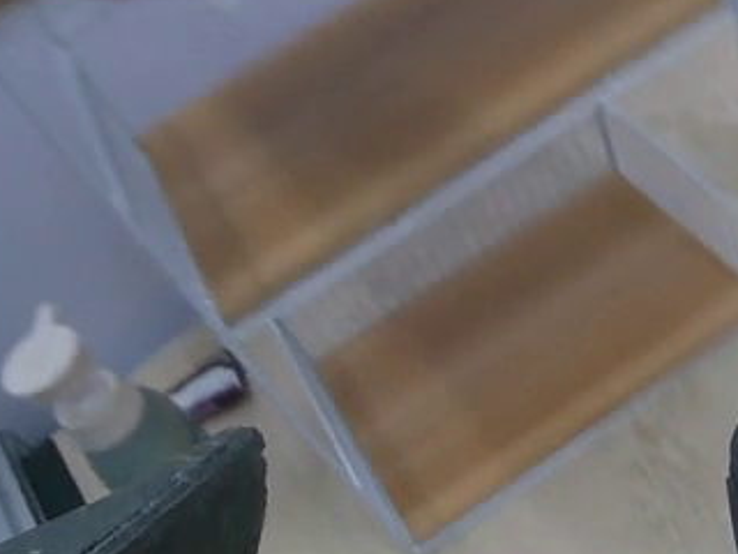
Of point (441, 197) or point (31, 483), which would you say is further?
point (31, 483)

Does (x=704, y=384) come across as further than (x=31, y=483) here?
No

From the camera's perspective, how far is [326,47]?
0.544 meters

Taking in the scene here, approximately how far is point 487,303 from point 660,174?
6.70 inches

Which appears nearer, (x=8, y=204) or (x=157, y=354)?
(x=8, y=204)

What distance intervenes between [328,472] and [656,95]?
43.0cm

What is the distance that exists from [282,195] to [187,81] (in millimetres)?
321

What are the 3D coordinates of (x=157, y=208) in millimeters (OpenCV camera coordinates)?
(-105, -34, 482)

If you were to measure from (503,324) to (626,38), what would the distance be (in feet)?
0.915

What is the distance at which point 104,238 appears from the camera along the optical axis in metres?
0.781

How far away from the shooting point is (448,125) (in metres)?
0.452

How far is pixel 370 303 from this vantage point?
2.467 feet

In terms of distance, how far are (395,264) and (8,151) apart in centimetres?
30.2

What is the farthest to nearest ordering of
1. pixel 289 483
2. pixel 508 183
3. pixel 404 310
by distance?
pixel 508 183 → pixel 404 310 → pixel 289 483

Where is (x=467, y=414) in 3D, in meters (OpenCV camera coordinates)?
(0.069, 0.096, 0.632)

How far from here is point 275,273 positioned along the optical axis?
435 mm

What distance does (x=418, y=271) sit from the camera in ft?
2.479

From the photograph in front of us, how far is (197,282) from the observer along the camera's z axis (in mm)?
443

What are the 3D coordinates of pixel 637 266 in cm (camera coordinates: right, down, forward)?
(19.9, -0.8, 65.4)

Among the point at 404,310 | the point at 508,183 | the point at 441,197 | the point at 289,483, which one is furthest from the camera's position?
the point at 508,183

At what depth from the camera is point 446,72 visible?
0.481 m

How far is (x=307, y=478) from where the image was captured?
669 millimetres

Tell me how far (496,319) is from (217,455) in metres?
0.561
